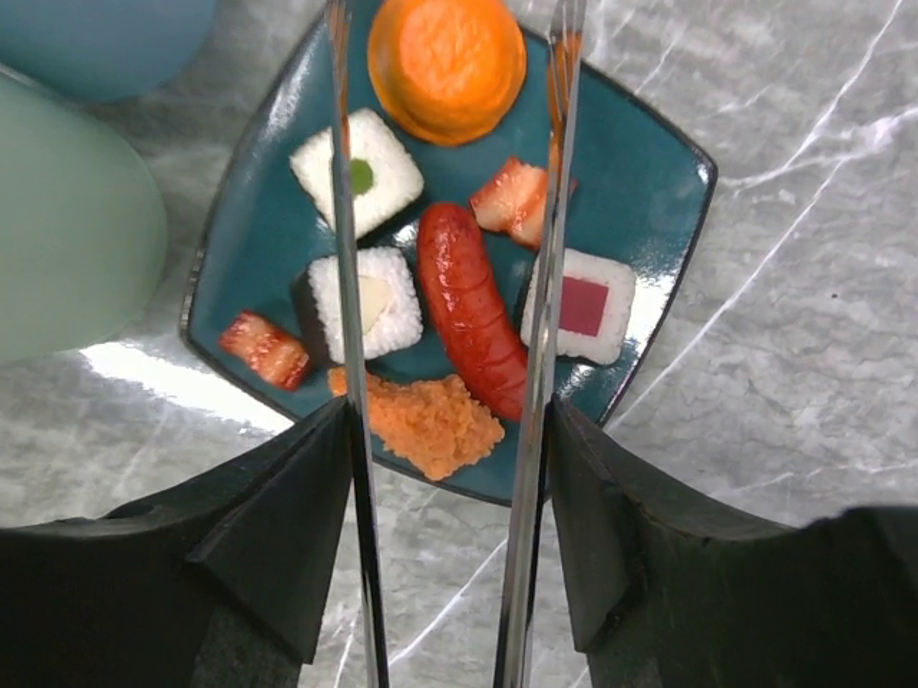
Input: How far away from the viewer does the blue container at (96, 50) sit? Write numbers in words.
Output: two hundred one millimetres
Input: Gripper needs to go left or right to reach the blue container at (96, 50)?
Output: left
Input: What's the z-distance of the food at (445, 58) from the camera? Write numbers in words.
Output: two hundred one millimetres
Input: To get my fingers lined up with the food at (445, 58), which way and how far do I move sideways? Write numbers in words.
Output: left: four millimetres
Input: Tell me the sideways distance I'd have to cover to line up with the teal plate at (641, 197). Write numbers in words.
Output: right: seventy-seven millimetres
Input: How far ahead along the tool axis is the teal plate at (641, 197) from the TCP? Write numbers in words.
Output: one hundred eighteen millimetres
